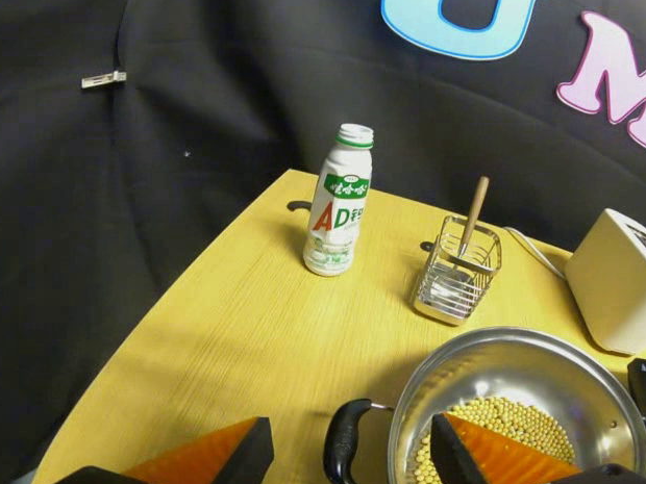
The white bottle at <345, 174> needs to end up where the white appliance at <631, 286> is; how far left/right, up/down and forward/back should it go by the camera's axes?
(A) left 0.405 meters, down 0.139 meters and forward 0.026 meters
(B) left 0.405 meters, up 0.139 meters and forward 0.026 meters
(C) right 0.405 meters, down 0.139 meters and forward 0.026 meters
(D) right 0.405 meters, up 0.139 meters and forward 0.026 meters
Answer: C
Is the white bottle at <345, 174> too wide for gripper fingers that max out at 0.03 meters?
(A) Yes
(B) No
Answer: A
